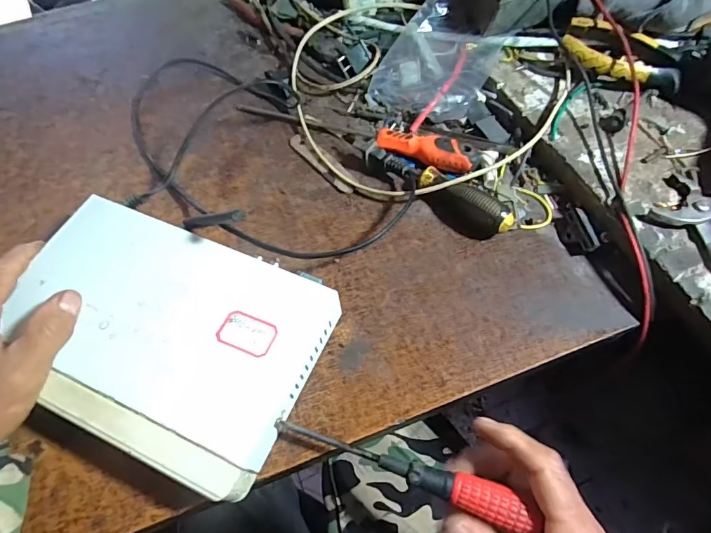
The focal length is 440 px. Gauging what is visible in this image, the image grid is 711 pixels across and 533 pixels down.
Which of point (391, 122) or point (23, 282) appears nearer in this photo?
point (23, 282)

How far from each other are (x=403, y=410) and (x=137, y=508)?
18.0 centimetres

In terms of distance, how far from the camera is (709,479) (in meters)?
0.823

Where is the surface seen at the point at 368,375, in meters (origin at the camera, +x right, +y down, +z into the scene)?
(0.010, 0.078, 0.316)

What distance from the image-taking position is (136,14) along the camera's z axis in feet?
1.849

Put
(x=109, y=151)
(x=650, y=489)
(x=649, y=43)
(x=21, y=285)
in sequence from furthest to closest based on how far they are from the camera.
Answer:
(x=650, y=489) → (x=109, y=151) → (x=649, y=43) → (x=21, y=285)

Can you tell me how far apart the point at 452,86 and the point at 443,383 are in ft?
0.924

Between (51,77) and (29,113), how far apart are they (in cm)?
6.0

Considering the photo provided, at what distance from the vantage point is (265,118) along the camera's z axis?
454 millimetres

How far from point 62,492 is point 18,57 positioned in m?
0.500

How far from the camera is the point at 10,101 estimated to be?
49.2cm

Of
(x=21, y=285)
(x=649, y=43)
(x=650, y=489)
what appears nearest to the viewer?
(x=21, y=285)

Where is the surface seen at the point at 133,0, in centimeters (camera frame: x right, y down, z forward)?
(-28.8, -34.7, 58.9)

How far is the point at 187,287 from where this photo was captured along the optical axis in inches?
12.56

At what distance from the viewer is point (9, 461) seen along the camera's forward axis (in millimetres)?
264

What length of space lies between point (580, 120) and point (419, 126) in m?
0.143

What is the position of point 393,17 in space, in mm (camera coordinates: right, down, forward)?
(44, -287, 507)

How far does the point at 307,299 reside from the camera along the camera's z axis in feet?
1.019

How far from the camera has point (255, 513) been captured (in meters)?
0.563

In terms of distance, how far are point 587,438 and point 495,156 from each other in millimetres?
905

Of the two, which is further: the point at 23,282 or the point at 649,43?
the point at 649,43

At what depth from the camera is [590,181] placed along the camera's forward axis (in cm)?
34.4

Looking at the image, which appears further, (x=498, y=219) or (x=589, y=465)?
(x=589, y=465)
